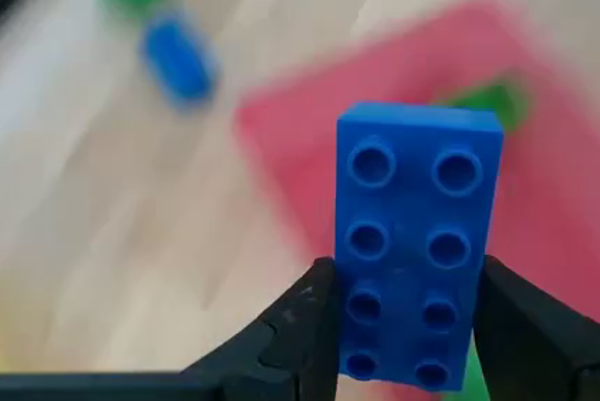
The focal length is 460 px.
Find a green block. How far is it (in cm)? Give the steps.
Pixel: (496, 97)
Endpoints: (472, 89), (526, 114)
Span in the image = sqrt((526 - 472)**2 + (114 - 89)**2) = 60 px
Real span ~ 3.9 cm
Distance = focal length * real span / span in the image = 460 * 3.9 / 60 = 29.9 cm
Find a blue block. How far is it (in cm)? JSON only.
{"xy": [419, 152], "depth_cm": 8.8}
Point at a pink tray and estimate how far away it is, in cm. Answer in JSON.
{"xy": [590, 234], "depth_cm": 29.8}
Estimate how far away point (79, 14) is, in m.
0.353
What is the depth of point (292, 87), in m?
0.268
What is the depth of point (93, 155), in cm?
31.1
